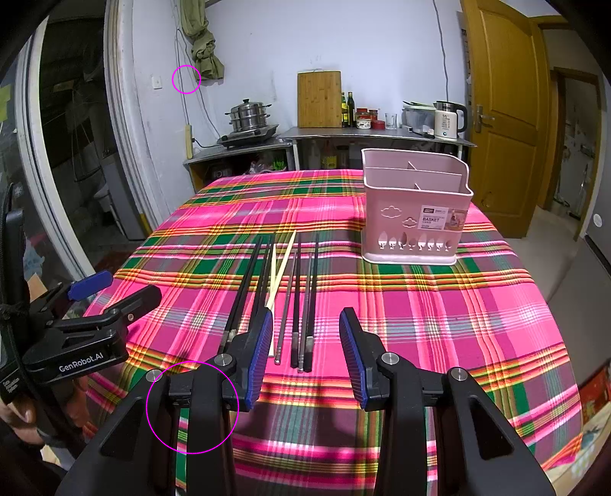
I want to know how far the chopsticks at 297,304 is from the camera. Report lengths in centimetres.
27.3 cm.
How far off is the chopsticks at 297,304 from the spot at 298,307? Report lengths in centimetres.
0.4 cm.
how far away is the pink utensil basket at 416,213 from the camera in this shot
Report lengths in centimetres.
26.7 cm.
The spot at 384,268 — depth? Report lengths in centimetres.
30.8 cm.
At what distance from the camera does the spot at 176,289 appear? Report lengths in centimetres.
31.9 cm.
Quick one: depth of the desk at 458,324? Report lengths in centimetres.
21.9 cm.
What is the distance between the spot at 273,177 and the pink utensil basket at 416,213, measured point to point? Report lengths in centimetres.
51.1 cm.
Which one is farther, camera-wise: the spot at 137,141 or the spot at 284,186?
The spot at 137,141.
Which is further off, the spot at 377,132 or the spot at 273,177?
The spot at 377,132.
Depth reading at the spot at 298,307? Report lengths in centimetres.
27.1 cm.
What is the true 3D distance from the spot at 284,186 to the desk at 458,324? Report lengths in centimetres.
52.2 cm.
